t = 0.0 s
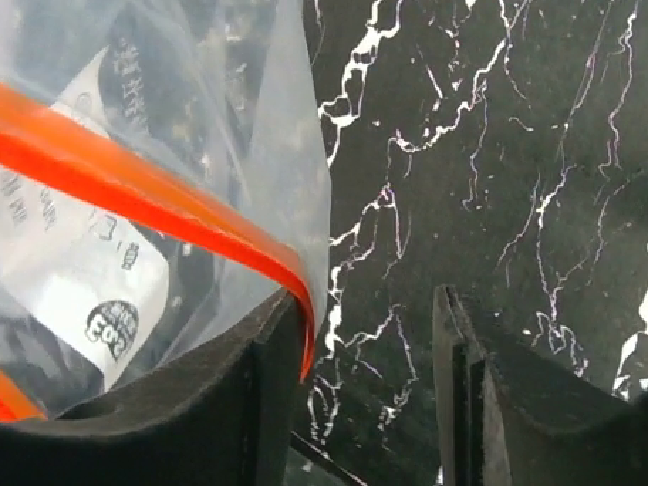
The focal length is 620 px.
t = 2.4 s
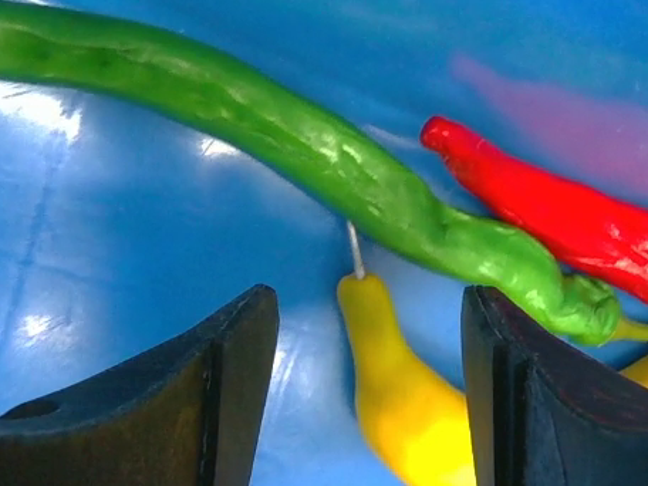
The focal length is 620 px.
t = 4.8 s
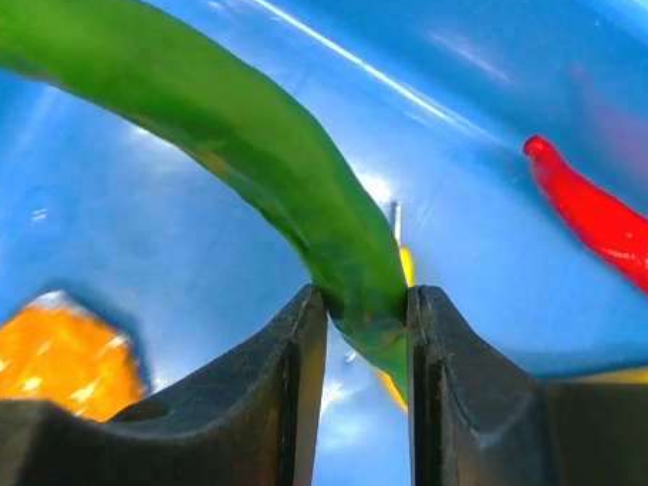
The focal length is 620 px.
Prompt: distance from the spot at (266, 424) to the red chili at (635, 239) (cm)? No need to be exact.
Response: 23 cm.

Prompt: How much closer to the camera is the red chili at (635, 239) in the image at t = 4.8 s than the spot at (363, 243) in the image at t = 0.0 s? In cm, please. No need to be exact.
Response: 9 cm.

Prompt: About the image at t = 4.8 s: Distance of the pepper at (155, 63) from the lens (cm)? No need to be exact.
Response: 9 cm.

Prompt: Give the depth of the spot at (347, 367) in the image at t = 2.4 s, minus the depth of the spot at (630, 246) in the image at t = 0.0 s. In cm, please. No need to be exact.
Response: -6 cm.

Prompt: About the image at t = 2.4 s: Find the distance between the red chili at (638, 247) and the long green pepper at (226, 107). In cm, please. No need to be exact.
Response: 13 cm.

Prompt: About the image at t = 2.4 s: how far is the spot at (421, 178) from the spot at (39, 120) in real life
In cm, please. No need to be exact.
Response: 10 cm.

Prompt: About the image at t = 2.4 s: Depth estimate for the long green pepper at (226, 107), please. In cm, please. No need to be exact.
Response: 15 cm.

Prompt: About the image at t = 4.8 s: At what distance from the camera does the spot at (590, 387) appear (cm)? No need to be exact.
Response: 3 cm.

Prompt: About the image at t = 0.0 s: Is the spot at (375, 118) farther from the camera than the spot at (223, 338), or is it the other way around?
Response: The spot at (375, 118).

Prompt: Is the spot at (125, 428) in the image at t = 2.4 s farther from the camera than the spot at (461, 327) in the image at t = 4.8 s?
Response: No.

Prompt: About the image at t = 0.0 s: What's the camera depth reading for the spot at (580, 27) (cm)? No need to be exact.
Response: 26 cm.

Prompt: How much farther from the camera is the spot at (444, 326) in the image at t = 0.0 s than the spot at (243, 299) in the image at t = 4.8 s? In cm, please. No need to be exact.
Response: 4 cm.

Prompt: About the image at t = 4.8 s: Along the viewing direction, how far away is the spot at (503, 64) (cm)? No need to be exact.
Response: 21 cm.

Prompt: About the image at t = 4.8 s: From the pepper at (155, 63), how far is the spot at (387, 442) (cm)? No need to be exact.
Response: 24 cm.

